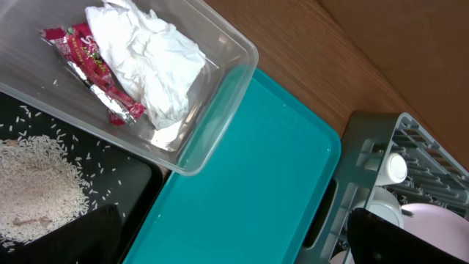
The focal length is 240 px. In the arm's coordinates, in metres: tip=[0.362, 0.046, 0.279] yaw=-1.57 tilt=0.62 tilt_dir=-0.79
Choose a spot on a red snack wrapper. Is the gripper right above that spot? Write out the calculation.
Red snack wrapper: at (74, 41)
Spot straight below the gripper: (154, 153)
Offset right in the picture ≈ -0.085 m
Offset up in the picture ≈ 0.130 m
Picture right, in the arm's axes = (cos(yaw), sin(yaw)) = (cos(-1.57), sin(-1.57)) = (0.001, -1.000)
Picture up, in the arm's axes = (-sin(yaw), cos(yaw)) = (1.000, 0.001)
Move = offset right × picture right + offset up × picture up = -0.085 × (0.001, -1.000) + 0.130 × (1.000, 0.001) = (0.130, 0.085) m
Goal = tip + move = (0.362, 0.046) + (0.130, 0.085) = (0.492, 0.131) m
Distance to move = √(0.130² + 0.085²) = 0.155 m
Lined up (within 0.02 m)? 0.155 ≥ 0.02, so no
